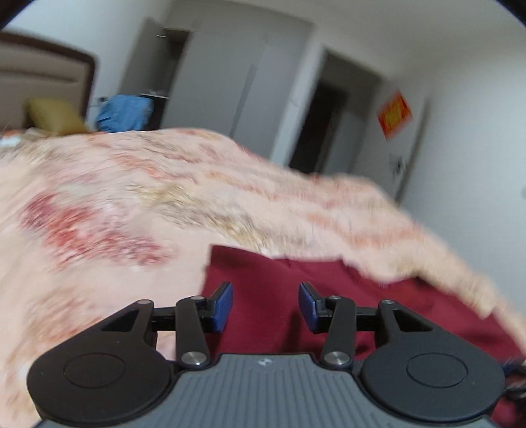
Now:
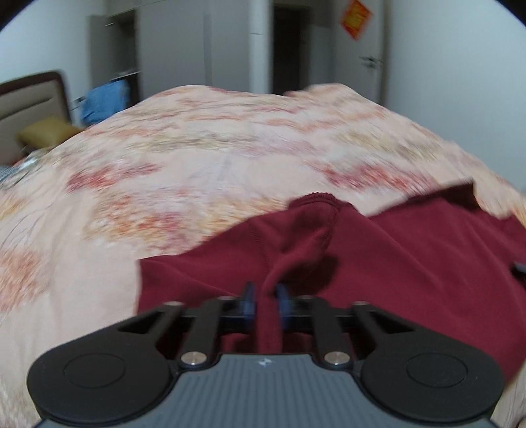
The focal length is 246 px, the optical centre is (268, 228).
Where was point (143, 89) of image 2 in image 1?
[165, 118]
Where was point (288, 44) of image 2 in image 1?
[316, 124]
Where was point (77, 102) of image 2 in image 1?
[99, 101]
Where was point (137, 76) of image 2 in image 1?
[165, 102]
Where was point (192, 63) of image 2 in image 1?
[222, 111]
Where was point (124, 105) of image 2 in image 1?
[141, 127]
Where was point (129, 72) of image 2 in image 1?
[159, 94]
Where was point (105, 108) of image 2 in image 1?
[122, 121]
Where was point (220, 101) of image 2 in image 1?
[244, 165]
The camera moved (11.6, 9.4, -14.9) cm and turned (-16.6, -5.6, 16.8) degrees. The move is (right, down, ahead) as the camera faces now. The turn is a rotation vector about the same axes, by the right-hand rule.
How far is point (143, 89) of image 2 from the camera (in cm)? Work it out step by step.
Match in image 1: (165, 118)
Lens distortion: too large to triangulate
Depth ≈ 217.0 cm
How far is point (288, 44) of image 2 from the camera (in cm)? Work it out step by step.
Match in image 1: (316, 124)
Lens distortion: too large to triangulate
Depth ≈ 326.9 cm
